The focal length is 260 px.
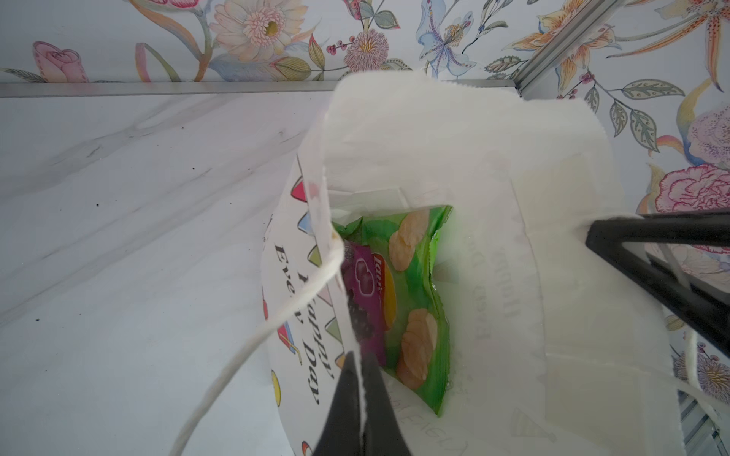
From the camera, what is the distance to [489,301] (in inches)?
8.18

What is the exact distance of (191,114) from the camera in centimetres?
38.4

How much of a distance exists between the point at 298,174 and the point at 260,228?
0.278m

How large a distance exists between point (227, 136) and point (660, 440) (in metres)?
0.501

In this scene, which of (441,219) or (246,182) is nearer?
(441,219)

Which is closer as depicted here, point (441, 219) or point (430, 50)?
point (441, 219)

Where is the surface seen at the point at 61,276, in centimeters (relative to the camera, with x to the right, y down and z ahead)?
(-33.3, 5.7, 28.3)

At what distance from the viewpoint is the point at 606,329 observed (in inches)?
6.14

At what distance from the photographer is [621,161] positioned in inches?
21.74

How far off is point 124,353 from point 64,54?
371mm

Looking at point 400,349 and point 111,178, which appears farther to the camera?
point 111,178

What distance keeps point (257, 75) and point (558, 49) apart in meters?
0.676

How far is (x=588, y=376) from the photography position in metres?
0.159

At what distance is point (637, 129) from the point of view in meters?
0.522

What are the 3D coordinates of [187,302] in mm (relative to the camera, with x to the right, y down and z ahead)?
(-211, 92, 310)

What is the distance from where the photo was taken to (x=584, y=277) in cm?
16.3

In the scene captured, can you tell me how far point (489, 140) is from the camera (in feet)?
0.542

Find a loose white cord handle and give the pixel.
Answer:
(276, 315)
